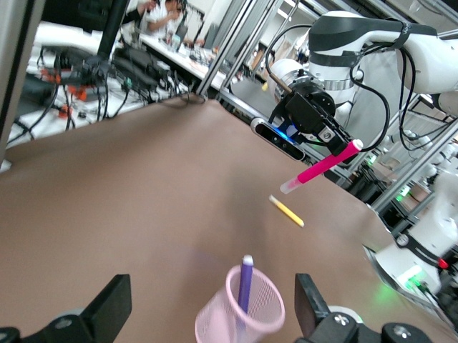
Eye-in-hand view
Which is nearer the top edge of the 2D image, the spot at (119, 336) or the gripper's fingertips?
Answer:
The gripper's fingertips.
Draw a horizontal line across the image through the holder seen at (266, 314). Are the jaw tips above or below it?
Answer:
Above.
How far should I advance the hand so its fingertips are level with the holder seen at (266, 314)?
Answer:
Roughly 16.4 centimetres.
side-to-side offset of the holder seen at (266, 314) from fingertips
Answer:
Right by 5.3 centimetres.
